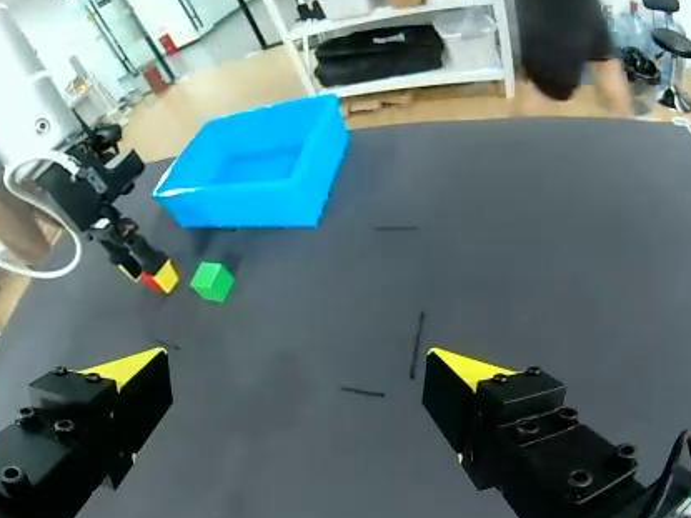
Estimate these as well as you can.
Point [397, 24] is at a depth of 66.5 in.
From where the picture was taken, point [130, 87] is about 134.2 in away.
Between point [457, 402] and point [187, 249], the one that lies farther from the camera is point [187, 249].
Measured in 3D, the distance from point [457, 402] to point [397, 24] is 83.8 in.
Point [437, 189] and point [159, 495] differ in depth, and the closer of them is point [159, 495].
The estimated depth of point [188, 463] from the camera is 10.1 in.
